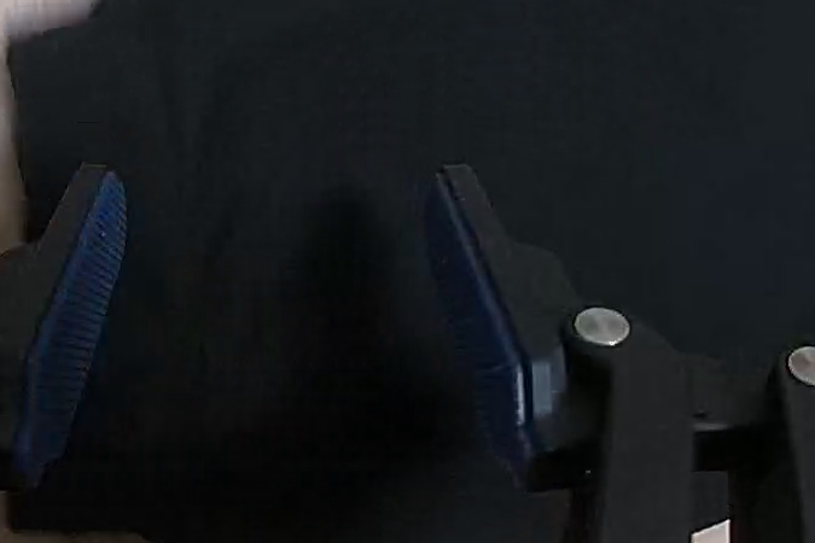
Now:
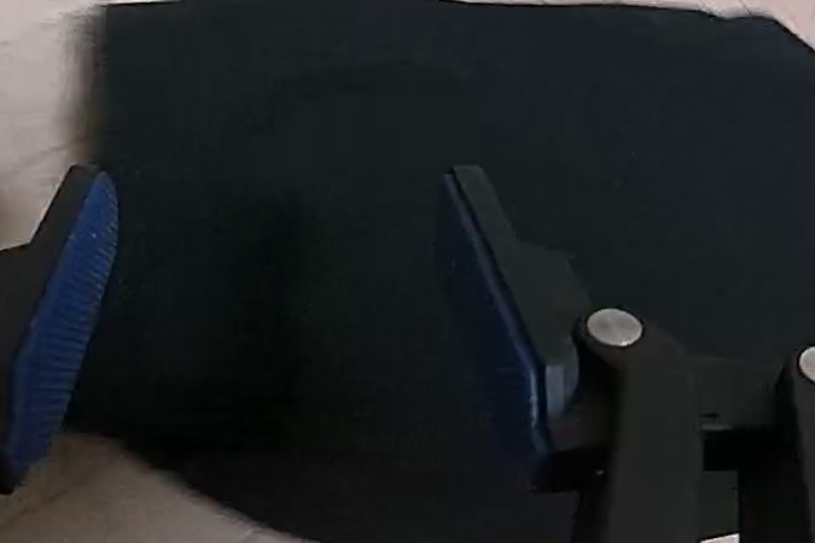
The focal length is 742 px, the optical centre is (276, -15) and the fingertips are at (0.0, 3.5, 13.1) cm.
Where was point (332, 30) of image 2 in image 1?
out of view
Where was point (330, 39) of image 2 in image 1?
[277, 0]
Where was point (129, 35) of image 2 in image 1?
[41, 60]
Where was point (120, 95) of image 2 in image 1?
[53, 118]
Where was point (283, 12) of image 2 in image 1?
out of view
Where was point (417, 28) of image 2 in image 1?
out of view
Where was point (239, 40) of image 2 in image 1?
[174, 26]
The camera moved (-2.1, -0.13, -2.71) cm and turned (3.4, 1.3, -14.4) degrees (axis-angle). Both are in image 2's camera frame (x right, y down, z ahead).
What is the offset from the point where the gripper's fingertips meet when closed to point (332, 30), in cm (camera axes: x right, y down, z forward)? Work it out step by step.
Same point in image 1: out of view, so can't triangulate
Depth by eye ~ 22.0 cm
Right of the camera = (x - centre x) * depth / focal length = (332 - 276) * 22.0 / 742 = 1.7 cm
Down from the camera = (y - centre y) * depth / focal length = (30 - (-15)) * 22.0 / 742 = 1.3 cm
From the fingertips = (right, down, depth) - fingertips = (1.7, 1.3, 22.0) - (0.0, 3.5, 13.1) = (1.7, -2.2, 8.9) cm
If I closed now, would that point be between the fingertips? no
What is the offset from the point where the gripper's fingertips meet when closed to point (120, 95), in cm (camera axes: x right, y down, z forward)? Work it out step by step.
Same point in image 1: (53, 118)
Lens distortion: small
With the camera's turn undone = (53, 118) rotated by (-3.4, -1.3, 14.4) degrees = (0, 102)
Parallax in x = 0 - 120 = -120 px
Pixels from centre = 0 - 276 = -276 px
Depth = (focal length * move right - pixels from centre * move ahead) / parallax = (742 * (-2.1) - (-276) * (-2.71)) / (-120) = (-1558.2 - 747.96) / (-120) = -2306.16 / (-120) = 19.2 cm
Right of the camera = (x - centre x) * depth / focal length = (120 - 276) * 19.2 / 742 = -4.0 cm
Down from the camera = (y - centre y) * depth / focal length = (95 - (-15)) * 19.2 / 742 = 2.8 cm
From the fingertips = (right, down, depth) - fingertips = (-4.0, 2.8, 19.2) - (0.0, 3.5, 13.1) = (-4.0, -0.7, 6.1) cm
If I closed now, would that point be between the fingertips? no
